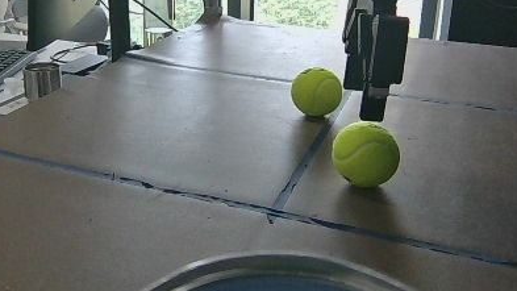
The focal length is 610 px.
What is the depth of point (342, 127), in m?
0.791
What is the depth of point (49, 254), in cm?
50.9
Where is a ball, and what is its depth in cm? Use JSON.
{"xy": [366, 152], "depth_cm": 60.3}
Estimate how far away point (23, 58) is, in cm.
137.1
